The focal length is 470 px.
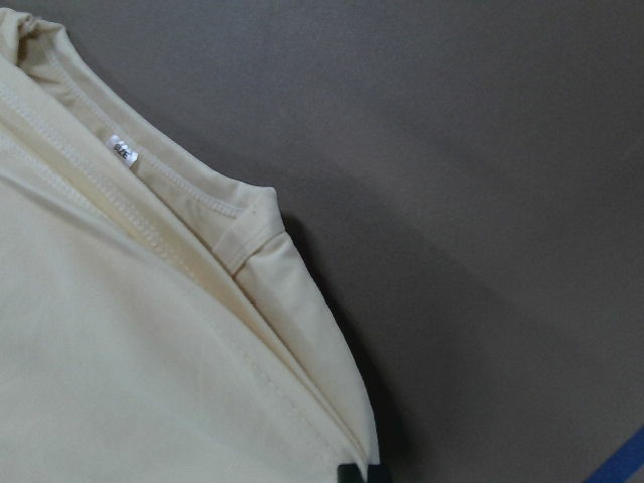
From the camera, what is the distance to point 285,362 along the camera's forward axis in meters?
0.18

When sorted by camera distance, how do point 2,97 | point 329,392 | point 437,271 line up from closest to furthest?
1. point 329,392
2. point 437,271
3. point 2,97

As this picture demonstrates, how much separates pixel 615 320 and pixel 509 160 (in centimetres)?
7.7

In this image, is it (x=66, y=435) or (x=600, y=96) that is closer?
(x=600, y=96)

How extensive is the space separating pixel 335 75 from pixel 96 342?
6.40 inches

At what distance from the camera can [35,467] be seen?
223mm

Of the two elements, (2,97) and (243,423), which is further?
(2,97)

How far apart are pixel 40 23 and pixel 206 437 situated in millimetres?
224

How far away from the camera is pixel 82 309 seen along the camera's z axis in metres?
0.21

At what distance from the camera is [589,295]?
0.615ft

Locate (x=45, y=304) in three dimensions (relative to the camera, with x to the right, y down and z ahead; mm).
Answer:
(-133, 31, 222)

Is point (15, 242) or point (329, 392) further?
point (15, 242)

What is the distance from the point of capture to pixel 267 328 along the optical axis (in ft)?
0.60

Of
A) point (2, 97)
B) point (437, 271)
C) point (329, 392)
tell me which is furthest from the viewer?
point (2, 97)

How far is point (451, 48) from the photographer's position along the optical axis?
0.659 feet

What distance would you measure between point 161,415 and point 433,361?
0.12m

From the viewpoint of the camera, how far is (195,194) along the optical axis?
21.1cm

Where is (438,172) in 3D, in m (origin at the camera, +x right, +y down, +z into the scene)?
(0.050, -0.029, 0.201)

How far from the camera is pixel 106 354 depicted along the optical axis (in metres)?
0.21

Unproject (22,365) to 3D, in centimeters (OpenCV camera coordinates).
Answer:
(-14.8, 6.2, 22.8)

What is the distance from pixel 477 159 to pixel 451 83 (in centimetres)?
3.5

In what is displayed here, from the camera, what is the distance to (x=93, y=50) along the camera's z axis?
240 mm

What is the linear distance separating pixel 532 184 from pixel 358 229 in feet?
0.25
